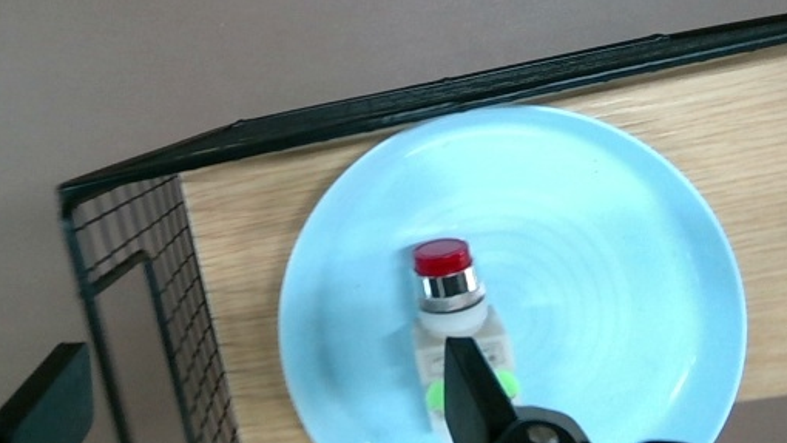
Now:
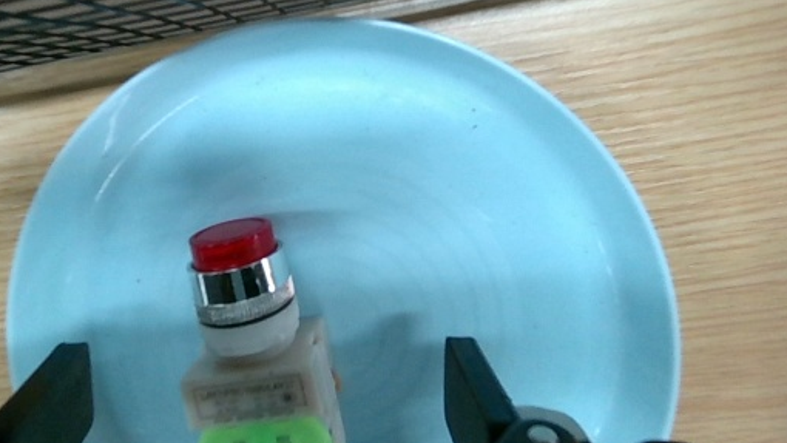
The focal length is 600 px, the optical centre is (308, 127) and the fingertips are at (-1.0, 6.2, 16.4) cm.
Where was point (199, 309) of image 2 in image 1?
[423, 300]
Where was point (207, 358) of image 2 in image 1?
[432, 334]
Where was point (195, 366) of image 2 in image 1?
[424, 339]
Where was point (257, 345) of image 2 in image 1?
[462, 325]
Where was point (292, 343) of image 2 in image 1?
[484, 324]
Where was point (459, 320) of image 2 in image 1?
[587, 305]
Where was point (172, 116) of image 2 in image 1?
[386, 170]
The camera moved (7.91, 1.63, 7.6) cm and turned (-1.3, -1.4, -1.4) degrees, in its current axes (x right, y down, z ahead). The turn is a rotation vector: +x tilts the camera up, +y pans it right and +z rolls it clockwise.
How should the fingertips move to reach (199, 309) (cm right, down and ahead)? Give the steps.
In image 1: (423, 300)
Lens distortion: small
With the camera's turn undone = (423, 300) rotated by (1.3, 1.4, 1.4) degrees = (433, 289)
Parallax in x = 433 - 199 = 234 px
Pixels from centre = 433 - 308 = 125 px
Depth = (focal length × move right - pixels from centre × move ahead) / parallax = (600 × 7.91 - 125 × 7.6) / 234 = (4746 - 950) / 234 = 3796 / 234 = 16.2 cm
Right of the camera = (x - centre x) × depth / focal length = (199 - 308) × 16.2 / 600 = -2.9 cm
Down from the camera = (y - centre y) × depth / focal length = (309 - 127) × 16.2 / 600 = 4.9 cm
Offset = (right, down, depth) - fingertips = (-2.9, 4.9, 16.2) - (-1.0, 6.2, 16.4) = (-1.9, -1.3, -0.2) cm
Between the fingers? maybe
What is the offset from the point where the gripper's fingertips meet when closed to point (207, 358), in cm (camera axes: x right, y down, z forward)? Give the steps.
In image 1: (432, 334)
Lens distortion: small
With the camera's turn undone = (432, 334) rotated by (1.3, 1.4, 1.4) degrees = (441, 323)
Parallax in x = 441 - 207 = 234 px
Pixels from centre = 441 - 308 = 133 px
Depth = (focal length × move right - pixels from centre × move ahead) / parallax = (600 × 7.91 - 133 × 7.6) / 234 = (4746 - 1010.8) / 234 = 3735.2 / 234 = 16.0 cm
Right of the camera = (x - centre x) × depth / focal length = (207 - 308) × 16.0 / 600 = -2.7 cm
Down from the camera = (y - centre y) × depth / focal length = (358 - 127) × 16.0 / 600 = 6.2 cm
Offset = (right, down, depth) - fingertips = (-2.7, 6.2, 16.0) - (-1.0, 6.2, 16.4) = (-1.7, 0.0, -0.4) cm
Between the fingers? yes
